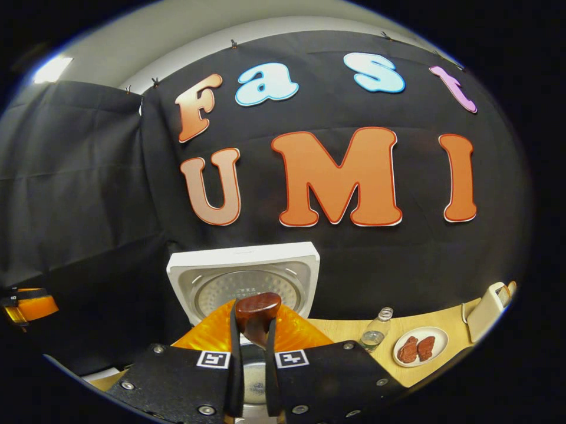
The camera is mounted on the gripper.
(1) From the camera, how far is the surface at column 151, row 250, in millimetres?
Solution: 725 millimetres
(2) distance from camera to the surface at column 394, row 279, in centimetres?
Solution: 49 centimetres
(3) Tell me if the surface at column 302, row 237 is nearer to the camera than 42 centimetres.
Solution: No
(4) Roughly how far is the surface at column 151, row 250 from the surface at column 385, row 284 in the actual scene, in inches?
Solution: 39 inches
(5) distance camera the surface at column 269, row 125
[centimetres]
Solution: 54 centimetres
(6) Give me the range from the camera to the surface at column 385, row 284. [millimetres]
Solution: 505 millimetres
